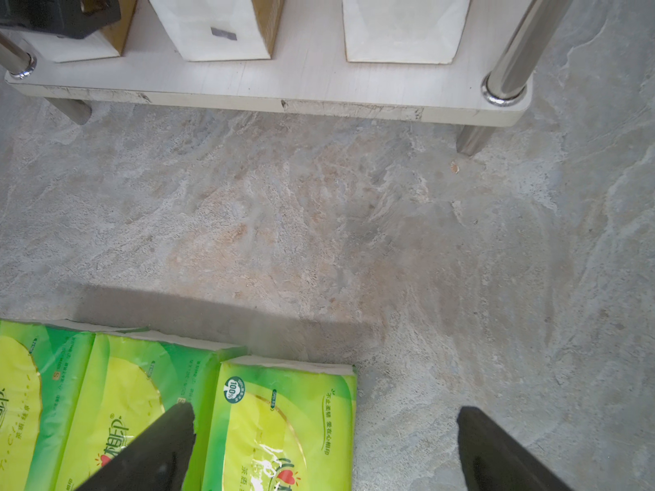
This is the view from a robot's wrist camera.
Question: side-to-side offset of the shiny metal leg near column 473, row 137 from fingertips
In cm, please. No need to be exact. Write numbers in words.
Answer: Right: thirteen centimetres.

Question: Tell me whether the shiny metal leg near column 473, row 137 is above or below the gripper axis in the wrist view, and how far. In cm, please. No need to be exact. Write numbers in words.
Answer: Up: seven centimetres.

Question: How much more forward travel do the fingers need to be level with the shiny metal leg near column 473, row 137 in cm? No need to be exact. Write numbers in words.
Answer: Twenty-one centimetres.

